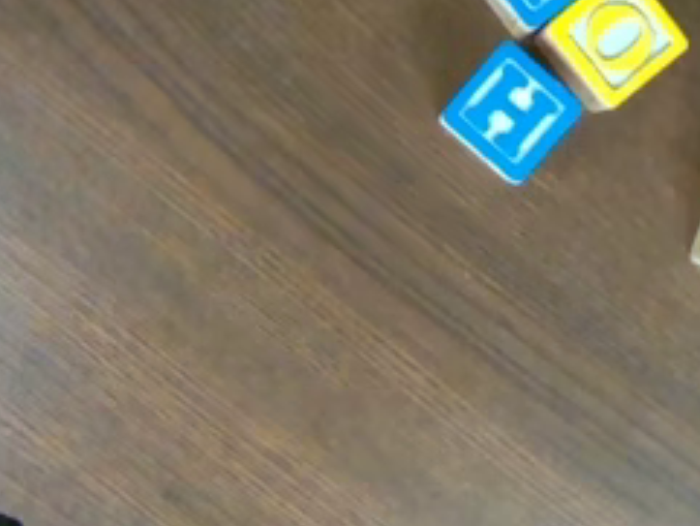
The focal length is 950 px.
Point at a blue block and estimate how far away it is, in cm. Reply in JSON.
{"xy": [509, 114], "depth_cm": 27.1}
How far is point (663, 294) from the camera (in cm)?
30.9
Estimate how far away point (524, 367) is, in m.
0.307
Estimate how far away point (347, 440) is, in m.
0.305
